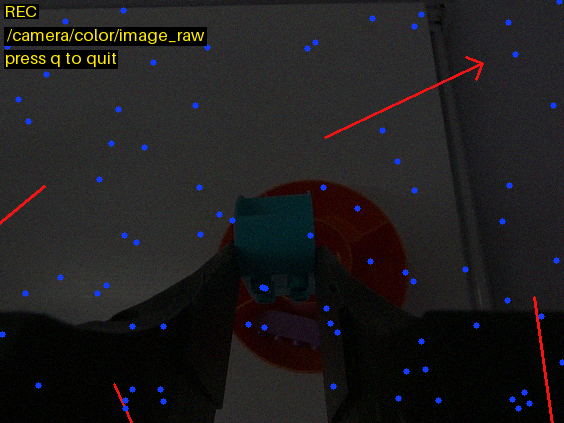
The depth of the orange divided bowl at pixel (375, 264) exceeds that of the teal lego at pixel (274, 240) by 149 mm.
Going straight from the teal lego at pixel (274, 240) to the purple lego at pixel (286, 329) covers 166 mm.
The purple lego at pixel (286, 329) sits 280 mm from the camera.
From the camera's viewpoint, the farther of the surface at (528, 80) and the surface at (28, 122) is the surface at (28, 122).
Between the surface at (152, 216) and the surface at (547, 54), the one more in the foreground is the surface at (547, 54).
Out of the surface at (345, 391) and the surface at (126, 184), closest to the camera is the surface at (345, 391).
